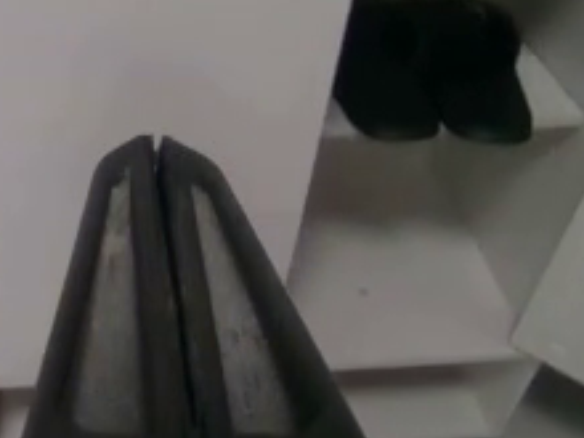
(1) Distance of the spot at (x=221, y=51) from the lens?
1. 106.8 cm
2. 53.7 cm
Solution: 2
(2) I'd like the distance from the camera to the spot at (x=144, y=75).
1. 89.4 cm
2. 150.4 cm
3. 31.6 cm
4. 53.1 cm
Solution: 4
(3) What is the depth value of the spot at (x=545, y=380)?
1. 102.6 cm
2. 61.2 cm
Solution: 1
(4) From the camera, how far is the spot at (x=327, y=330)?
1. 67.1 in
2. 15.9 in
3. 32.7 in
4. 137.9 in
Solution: 3
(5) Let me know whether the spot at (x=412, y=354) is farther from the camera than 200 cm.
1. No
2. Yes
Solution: 1
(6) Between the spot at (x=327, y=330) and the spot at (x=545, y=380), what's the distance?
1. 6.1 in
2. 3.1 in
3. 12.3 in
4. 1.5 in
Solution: 3
